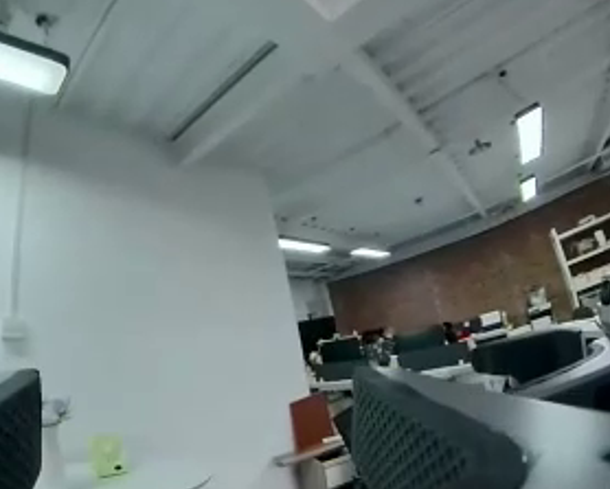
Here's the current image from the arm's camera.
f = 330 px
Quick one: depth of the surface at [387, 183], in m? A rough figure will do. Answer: About 3.9 meters from the camera.
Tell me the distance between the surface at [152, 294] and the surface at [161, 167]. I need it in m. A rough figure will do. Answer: 0.8 meters
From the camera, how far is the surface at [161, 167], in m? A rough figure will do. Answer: It's roughly 1.9 meters from the lens.
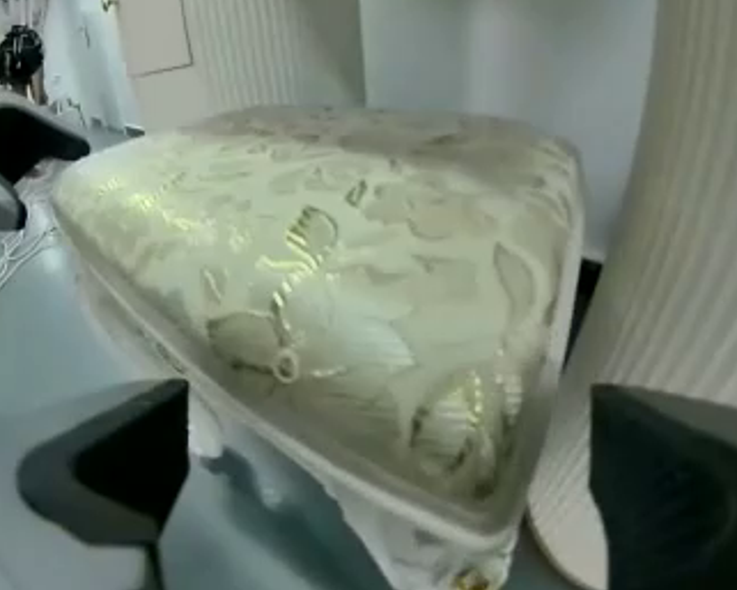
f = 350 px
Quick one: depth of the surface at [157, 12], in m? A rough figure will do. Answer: About 0.3 meters from the camera.
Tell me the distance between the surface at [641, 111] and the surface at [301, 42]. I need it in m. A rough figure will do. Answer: 0.5 meters
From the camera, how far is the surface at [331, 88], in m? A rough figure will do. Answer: It's roughly 0.4 meters from the lens.
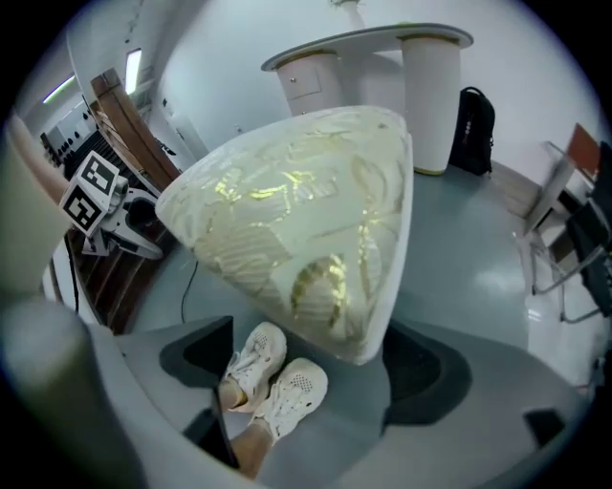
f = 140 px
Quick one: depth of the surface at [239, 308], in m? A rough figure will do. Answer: About 0.5 meters from the camera.
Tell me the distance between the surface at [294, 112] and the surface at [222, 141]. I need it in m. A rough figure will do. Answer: 2.0 meters
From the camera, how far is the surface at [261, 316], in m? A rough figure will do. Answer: It's roughly 0.5 meters from the lens.
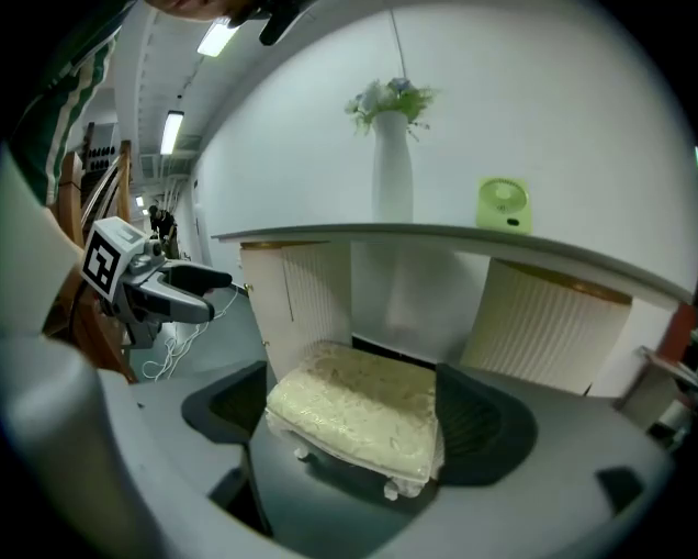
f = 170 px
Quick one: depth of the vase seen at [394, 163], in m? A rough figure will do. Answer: About 0.3 meters from the camera.
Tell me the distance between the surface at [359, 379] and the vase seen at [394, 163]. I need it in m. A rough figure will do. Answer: 0.5 meters
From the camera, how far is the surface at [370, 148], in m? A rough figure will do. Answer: It's roughly 0.6 meters from the lens.
